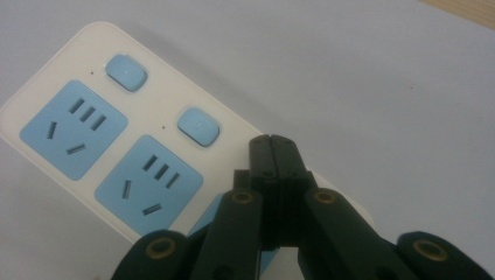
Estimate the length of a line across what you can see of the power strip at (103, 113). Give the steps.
Physical span ≈ 9.7 cm
Edge pixels: (45, 66), (212, 200)
Span in pixels = √((212 - 45)² + (200 - 66)²) = 214 px
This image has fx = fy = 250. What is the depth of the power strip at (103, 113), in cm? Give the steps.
Depth = focal length · physical span / span in pixels = 250 · 9.7 / 214 = 11.3 cm
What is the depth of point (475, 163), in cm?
14.9
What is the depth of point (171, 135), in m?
0.11
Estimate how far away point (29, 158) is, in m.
0.11
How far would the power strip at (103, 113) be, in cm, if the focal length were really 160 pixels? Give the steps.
Depth = focal length · physical span / span in pixels = 160 · 9.7 / 214 = 7.3 cm
